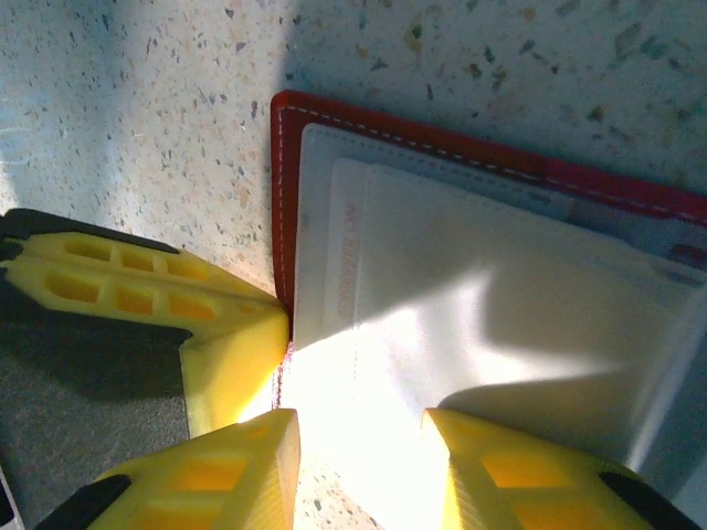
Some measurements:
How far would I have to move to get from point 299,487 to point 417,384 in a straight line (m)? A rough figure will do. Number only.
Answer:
0.09
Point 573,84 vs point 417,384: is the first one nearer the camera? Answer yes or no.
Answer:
yes
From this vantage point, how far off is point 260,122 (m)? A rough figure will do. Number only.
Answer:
0.11
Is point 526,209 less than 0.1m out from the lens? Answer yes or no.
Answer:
yes
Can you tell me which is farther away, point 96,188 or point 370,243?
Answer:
point 96,188
